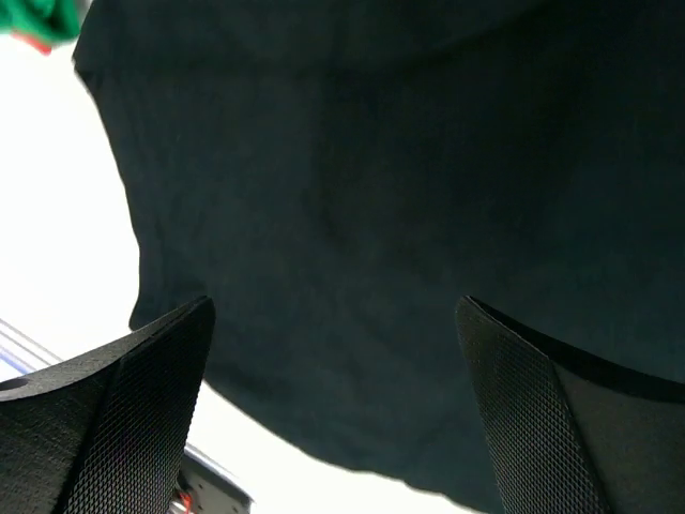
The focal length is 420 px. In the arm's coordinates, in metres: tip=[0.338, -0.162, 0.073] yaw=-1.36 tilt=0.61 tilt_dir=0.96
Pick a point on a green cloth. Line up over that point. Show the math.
Green cloth: at (46, 20)
Where the gripper would land: (390, 248)
Offset right in the picture ~ -0.176 m
Offset up in the picture ~ 0.098 m
Picture right, in the arm's axes = (cos(yaw), sin(yaw)) = (cos(-1.36), sin(-1.36)) = (0.209, -0.978)
Picture up, in the arm's axes = (-sin(yaw), cos(yaw)) = (0.978, 0.209)
Move = offset right * picture right + offset up * picture up = -0.176 * (0.209, -0.978) + 0.098 * (0.978, 0.209) = (0.059, 0.193) m
Goal = tip + move = (0.338, -0.162) + (0.059, 0.193) = (0.397, 0.031) m
Distance to move = sqrt(0.059**2 + 0.193**2) = 0.202 m
Lined up before moving (within 0.02 m)? 0.202 >= 0.02, so no
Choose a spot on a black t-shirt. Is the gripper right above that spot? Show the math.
Black t-shirt: at (340, 166)
Where the gripper would land: (390, 248)
Offset right in the picture ~ -0.025 m
Offset up in the picture ~ 0.037 m
Picture right, in the arm's axes = (cos(yaw), sin(yaw)) = (cos(-1.36), sin(-1.36)) = (0.209, -0.978)
Picture up, in the arm's axes = (-sin(yaw), cos(yaw)) = (0.978, 0.209)
Move = offset right * picture right + offset up * picture up = -0.025 * (0.209, -0.978) + 0.037 * (0.978, 0.209) = (0.031, 0.032) m
Goal = tip + move = (0.338, -0.162) + (0.031, 0.032) = (0.369, -0.130) m
Distance to move = sqrt(0.031**2 + 0.032**2) = 0.045 m
Lined up (within 0.02 m)? 0.045 >= 0.02, so no
